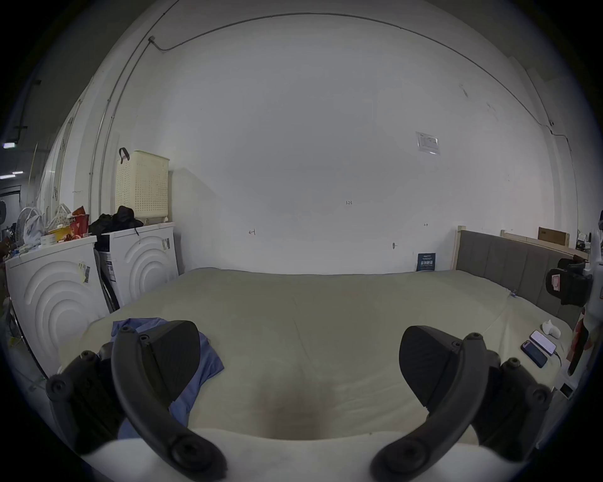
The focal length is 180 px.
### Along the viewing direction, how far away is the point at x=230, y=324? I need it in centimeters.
56.3 centimeters.

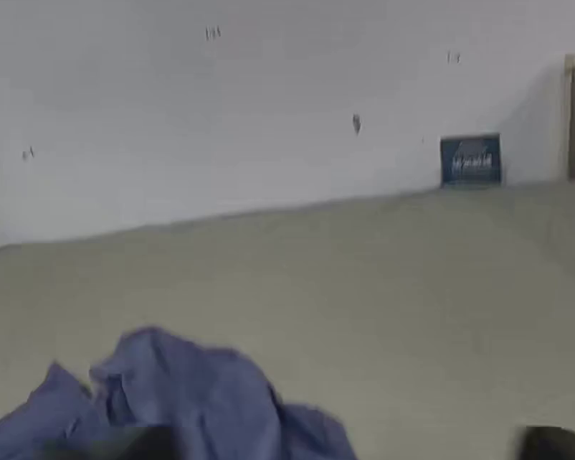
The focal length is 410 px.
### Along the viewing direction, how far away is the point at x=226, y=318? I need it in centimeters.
57.9 centimeters.

